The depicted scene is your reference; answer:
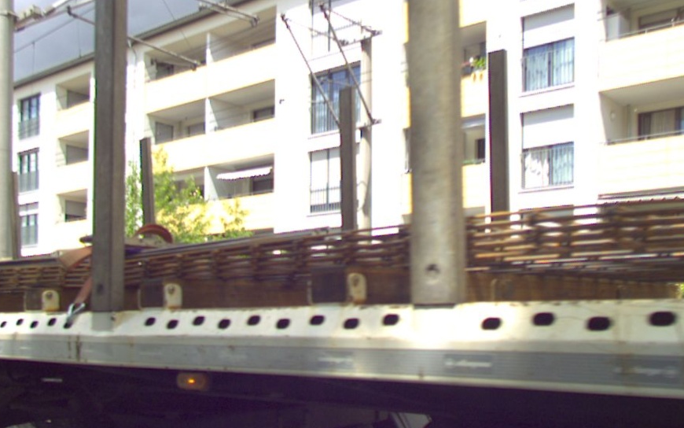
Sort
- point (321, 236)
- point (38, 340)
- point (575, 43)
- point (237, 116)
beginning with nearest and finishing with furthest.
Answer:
point (575, 43) < point (321, 236) < point (237, 116) < point (38, 340)

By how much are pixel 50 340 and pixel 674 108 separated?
1.92 m

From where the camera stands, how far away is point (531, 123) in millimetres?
1295

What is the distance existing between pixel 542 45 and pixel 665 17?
0.62 ft

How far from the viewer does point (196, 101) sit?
1.99 metres

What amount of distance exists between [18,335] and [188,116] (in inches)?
34.5

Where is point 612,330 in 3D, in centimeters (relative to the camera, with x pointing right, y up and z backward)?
(45, -19, -131)

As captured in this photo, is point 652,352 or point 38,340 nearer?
point 652,352

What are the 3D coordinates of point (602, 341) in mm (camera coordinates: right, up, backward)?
(433, -209, -1315)

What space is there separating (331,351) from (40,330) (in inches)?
32.9

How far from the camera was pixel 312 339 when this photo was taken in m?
1.82

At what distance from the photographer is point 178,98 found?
6.27 ft

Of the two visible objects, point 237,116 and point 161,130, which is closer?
point 161,130

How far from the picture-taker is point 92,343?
96.1 inches

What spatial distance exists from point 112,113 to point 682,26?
119 cm

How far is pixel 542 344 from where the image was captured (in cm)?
152

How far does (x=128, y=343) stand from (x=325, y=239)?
861 millimetres

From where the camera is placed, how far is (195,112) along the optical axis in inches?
80.9

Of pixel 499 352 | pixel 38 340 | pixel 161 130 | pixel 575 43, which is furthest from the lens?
pixel 38 340

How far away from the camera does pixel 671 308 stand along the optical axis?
1206 mm

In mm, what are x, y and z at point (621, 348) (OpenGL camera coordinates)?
(435, -207, -1234)

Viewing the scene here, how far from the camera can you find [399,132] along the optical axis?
14.9 ft

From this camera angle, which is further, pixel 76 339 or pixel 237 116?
pixel 76 339
